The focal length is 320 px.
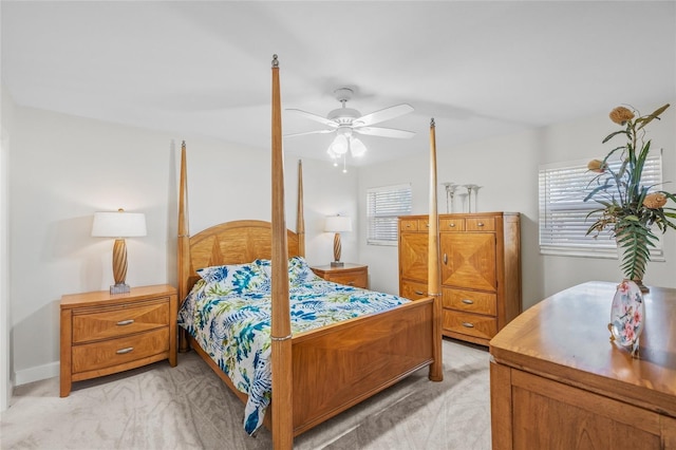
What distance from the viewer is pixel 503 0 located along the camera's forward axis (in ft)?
5.09

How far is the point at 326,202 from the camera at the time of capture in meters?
4.98

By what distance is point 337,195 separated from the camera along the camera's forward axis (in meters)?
5.14

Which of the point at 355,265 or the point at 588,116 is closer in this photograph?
the point at 588,116

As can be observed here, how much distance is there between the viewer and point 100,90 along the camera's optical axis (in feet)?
8.11

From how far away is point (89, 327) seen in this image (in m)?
2.61

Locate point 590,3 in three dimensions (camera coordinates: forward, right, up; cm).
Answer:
(158, 127, 111)

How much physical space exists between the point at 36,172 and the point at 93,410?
212 cm

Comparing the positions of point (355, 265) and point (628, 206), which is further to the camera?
point (355, 265)

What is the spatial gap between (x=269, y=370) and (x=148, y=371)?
6.03 feet

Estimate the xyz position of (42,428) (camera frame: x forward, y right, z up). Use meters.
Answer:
(2.12, -1.98, -1.36)

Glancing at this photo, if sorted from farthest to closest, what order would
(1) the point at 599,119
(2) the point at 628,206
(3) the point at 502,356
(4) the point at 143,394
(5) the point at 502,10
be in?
(1) the point at 599,119, (4) the point at 143,394, (5) the point at 502,10, (2) the point at 628,206, (3) the point at 502,356

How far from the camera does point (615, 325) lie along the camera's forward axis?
3.25 ft

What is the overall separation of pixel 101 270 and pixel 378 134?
117 inches

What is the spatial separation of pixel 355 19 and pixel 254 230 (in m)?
2.91

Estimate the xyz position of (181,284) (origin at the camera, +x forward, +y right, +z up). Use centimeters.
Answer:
(343, -170, -65)

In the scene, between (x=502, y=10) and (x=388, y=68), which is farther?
(x=388, y=68)

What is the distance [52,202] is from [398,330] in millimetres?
3293

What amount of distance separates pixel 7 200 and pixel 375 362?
3.11 metres

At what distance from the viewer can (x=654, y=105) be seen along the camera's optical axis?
2805mm

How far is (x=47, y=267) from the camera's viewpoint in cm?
287

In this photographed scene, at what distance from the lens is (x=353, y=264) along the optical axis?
5039 mm

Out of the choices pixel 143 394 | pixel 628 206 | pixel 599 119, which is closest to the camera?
pixel 628 206
